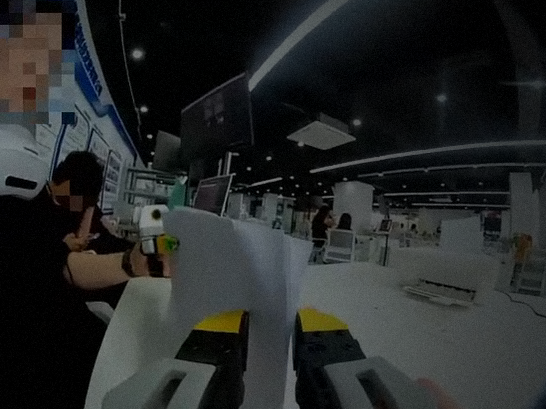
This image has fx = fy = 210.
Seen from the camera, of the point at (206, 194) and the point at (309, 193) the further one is the point at (309, 193).
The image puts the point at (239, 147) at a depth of 35.5 inches.
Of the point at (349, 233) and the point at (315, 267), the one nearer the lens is the point at (315, 267).
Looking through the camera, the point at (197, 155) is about 42.7 inches away.
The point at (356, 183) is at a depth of 234.8 inches.
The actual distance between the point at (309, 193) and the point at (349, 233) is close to 105.6 inches.
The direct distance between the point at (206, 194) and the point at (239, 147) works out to 12.9 inches.
